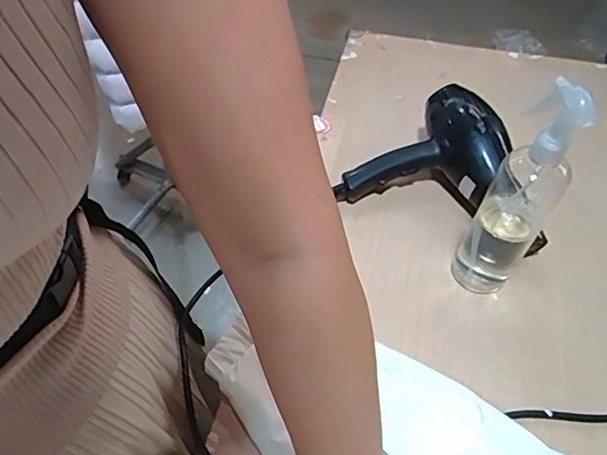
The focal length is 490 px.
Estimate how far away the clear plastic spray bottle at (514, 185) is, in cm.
50.4
